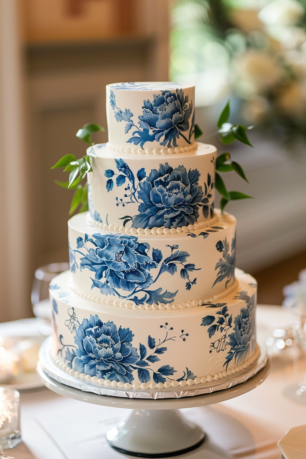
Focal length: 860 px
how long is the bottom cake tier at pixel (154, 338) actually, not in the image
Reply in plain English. Somewhere around 0.29 m.
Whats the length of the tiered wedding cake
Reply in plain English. My estimate is 0.45 m.
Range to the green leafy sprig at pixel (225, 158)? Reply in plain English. Roughly 1.38 m from the viewpoint.
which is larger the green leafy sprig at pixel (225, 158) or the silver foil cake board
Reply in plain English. The bigger one is the silver foil cake board.
